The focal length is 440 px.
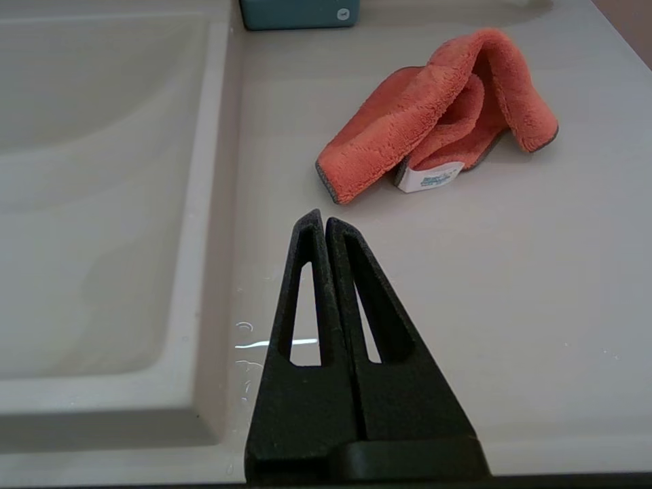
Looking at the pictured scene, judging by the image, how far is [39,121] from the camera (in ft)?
1.370

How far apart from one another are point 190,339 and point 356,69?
1.093 feet

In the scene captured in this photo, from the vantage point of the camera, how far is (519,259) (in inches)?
11.89

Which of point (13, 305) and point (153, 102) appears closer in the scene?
point (13, 305)

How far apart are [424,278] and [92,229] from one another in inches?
10.37

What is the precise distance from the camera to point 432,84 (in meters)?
0.286

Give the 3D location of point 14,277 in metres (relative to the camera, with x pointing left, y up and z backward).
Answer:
(0.239, -0.025, -0.317)

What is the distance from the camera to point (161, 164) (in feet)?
1.227

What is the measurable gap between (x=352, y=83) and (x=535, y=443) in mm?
327

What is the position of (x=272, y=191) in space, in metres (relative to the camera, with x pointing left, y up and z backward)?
(0.042, 0.041, -0.337)

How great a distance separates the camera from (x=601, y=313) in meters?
0.279

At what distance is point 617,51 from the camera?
444mm

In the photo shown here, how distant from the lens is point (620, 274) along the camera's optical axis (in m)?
0.296

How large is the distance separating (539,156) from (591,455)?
0.223 meters

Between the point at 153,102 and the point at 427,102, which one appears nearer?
the point at 427,102

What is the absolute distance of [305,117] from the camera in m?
0.390

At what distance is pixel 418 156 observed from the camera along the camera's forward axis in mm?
314

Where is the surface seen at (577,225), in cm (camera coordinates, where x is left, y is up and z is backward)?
(-17.8, 1.3, -32.0)

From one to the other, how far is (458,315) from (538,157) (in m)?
0.165

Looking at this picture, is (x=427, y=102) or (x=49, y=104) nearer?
(x=427, y=102)

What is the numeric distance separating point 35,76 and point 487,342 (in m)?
0.459
